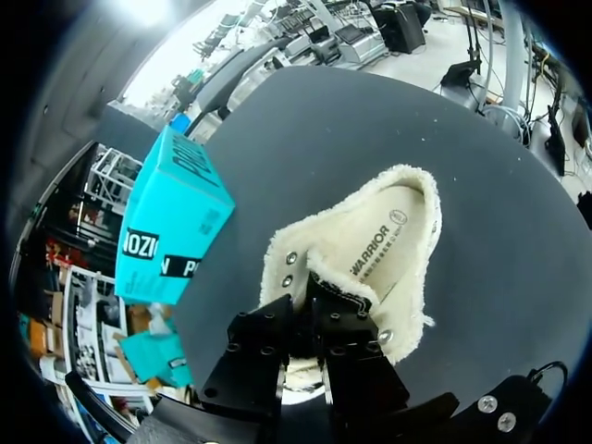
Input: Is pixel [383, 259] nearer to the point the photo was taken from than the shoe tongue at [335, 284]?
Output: No.
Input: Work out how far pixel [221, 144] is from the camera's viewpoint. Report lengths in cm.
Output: Estimated at 46.5 cm.
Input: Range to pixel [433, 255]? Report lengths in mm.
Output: Estimated at 151 mm.
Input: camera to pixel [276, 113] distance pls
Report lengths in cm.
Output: 37.2 cm, roughly.
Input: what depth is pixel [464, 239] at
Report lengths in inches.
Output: Looks like 5.4 in.
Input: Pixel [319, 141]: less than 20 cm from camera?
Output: No.
